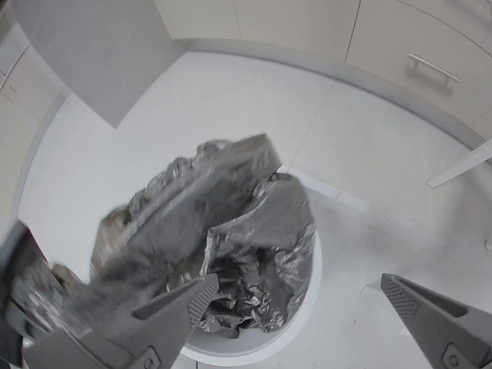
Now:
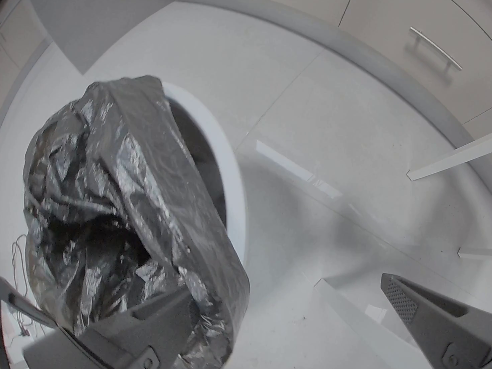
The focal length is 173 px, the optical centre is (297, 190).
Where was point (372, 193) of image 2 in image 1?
[398, 205]
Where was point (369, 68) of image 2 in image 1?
[377, 91]
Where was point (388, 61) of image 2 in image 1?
[393, 83]
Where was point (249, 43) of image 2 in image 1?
[269, 87]
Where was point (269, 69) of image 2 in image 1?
[292, 110]
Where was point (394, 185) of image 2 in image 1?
[416, 194]
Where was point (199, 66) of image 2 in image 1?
[230, 114]
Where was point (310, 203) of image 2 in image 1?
[348, 222]
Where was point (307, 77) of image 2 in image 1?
[326, 111]
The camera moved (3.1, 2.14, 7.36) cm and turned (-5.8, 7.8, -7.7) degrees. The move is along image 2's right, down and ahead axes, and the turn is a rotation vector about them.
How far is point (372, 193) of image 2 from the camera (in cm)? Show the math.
Match in image 1: (398, 205)
Lens distortion: too large to triangulate
Depth: about 39.7 cm
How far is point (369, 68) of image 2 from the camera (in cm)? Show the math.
Match in image 1: (377, 91)
Lens distortion: too large to triangulate
Depth: about 46.7 cm
